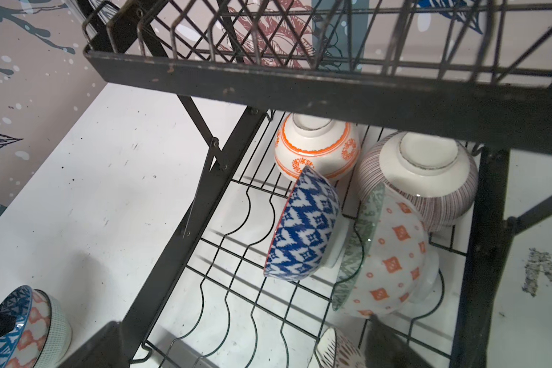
<question>Do you know how wide the blue zigzag bowl at pixel x=312, y=206 is? Answer in centimeters.</question>
<answer>4.7 cm</answer>
<question>What is the true 3D distance from the orange-banded white bowl at pixel x=319, y=142 to the blue zigzag bowl at pixel x=312, y=206? Answer in centimeters.</question>
<answer>10.4 cm</answer>
<question>Who is nearer to the camera, the orange-banded white bowl at pixel x=319, y=142 or the blue zigzag bowl at pixel x=312, y=206?</question>
<answer>the blue zigzag bowl</answer>
